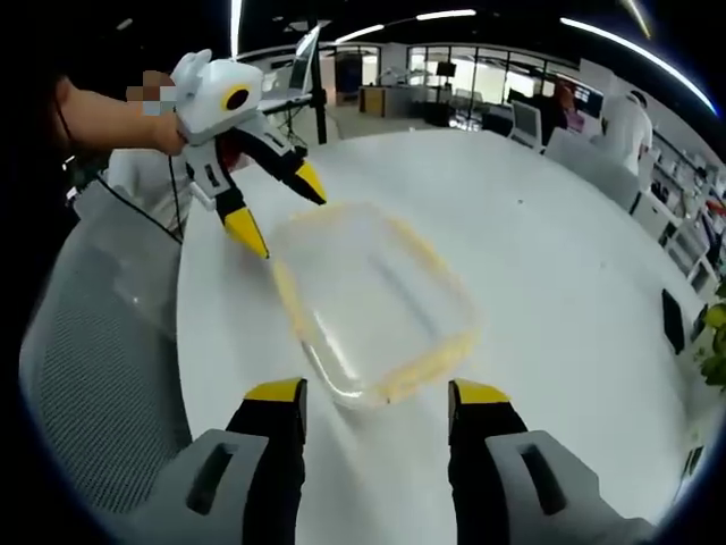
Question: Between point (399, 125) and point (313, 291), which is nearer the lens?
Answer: I'd say point (313, 291).

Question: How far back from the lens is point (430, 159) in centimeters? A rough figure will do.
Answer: 52 centimeters from the camera.

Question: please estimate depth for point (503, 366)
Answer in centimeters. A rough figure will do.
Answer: About 19 centimeters from the camera.

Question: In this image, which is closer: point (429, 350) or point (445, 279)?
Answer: The nearer one is point (429, 350).

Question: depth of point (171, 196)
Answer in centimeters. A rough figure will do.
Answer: Depth: 64 centimeters.

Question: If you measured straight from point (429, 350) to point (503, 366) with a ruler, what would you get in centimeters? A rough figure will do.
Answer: Roughly 7 centimeters in a straight line.

